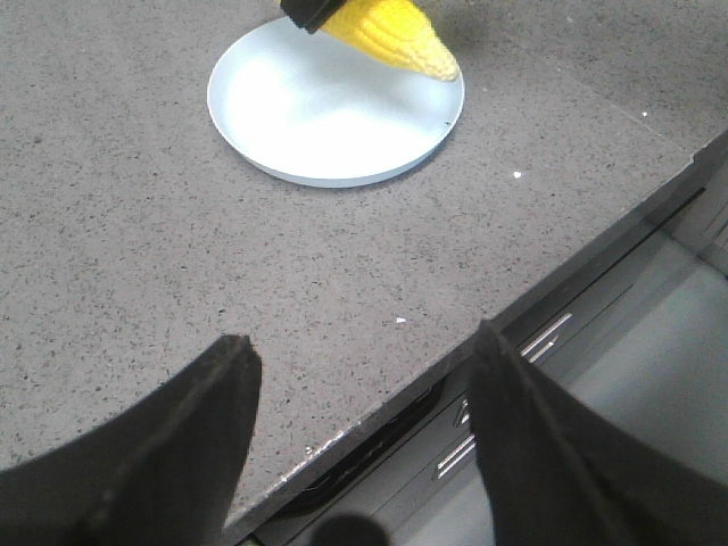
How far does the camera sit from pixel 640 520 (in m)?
0.06

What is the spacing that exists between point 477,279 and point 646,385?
0.80 m

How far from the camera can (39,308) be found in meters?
0.32

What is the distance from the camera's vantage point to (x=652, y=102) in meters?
0.42

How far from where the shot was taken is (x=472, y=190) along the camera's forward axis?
37.1 cm

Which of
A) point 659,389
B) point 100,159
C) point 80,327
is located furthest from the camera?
point 659,389

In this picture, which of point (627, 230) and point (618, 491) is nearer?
point (618, 491)

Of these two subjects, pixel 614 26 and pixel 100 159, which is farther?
pixel 614 26

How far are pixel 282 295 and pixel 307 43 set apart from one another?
0.23 m

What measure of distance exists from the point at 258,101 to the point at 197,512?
0.37 m

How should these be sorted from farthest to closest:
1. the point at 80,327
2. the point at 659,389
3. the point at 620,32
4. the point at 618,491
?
the point at 659,389 → the point at 620,32 → the point at 80,327 → the point at 618,491

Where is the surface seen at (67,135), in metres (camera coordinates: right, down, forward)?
(-0.213, -0.080, 0.403)

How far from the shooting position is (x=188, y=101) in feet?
1.39

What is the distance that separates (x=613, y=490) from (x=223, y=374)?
0.207ft

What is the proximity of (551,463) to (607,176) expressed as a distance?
1.093 feet

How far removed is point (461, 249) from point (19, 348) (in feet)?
0.84

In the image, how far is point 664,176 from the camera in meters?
0.38

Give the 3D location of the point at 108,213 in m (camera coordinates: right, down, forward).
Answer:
(-0.165, -0.022, 0.361)

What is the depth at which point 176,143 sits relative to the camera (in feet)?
1.30

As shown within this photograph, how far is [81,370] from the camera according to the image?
0.983 ft

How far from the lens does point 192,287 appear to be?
32.9 centimetres

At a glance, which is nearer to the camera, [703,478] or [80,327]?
[703,478]

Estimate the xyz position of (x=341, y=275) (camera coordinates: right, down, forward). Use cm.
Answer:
(-1.4, 1.7, 33.3)
